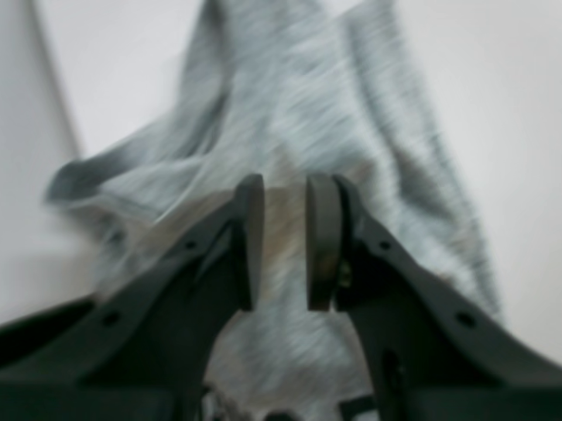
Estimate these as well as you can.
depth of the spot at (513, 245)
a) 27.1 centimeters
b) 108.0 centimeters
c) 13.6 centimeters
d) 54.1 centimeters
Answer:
c)
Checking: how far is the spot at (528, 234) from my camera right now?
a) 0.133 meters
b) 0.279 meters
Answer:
a)
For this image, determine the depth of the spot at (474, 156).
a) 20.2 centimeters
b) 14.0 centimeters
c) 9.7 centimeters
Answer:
b)
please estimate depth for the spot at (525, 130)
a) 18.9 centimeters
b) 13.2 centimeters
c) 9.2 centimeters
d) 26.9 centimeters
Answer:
b)
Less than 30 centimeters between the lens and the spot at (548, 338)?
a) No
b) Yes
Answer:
b)
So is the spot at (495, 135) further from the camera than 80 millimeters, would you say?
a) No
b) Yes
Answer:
b)
